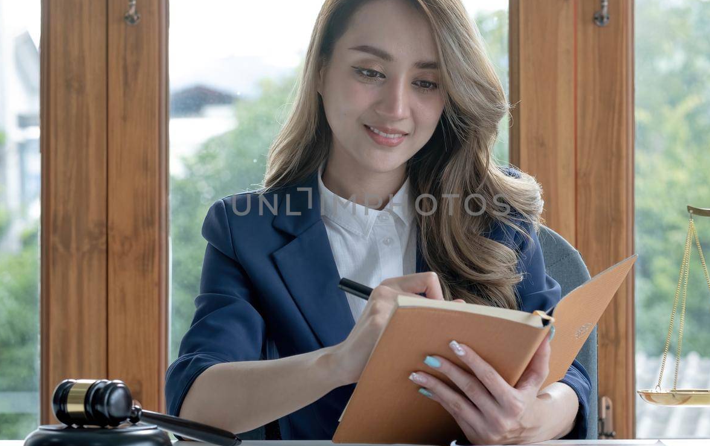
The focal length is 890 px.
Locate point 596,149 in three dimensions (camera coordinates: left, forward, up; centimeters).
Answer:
(-61, 222, 19)

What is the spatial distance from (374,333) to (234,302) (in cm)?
46

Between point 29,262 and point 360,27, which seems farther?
point 29,262

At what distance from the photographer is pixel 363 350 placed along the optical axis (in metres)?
1.08

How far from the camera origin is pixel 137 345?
7.30ft

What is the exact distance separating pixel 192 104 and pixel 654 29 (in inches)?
47.8

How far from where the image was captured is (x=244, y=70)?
2318 millimetres

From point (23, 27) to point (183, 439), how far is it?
152 cm

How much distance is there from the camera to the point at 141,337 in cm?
223

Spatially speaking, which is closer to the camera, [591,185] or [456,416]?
[456,416]

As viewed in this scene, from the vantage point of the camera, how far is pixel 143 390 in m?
2.21

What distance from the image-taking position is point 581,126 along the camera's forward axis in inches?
87.5

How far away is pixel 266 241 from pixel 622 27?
1208mm

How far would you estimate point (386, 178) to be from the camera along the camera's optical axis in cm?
167

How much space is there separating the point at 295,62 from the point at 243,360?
1.11 meters

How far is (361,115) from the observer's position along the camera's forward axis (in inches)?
62.2

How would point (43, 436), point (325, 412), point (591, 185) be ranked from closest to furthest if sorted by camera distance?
point (43, 436), point (325, 412), point (591, 185)

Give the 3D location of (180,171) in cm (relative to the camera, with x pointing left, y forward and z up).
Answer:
(45, 229, 13)

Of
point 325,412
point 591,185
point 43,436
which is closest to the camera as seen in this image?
point 43,436

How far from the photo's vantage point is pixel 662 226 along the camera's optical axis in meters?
2.29

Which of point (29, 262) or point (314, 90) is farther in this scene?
point (29, 262)

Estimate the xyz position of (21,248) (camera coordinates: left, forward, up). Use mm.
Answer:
(851, 2283, -64)

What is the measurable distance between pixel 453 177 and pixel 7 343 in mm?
1319
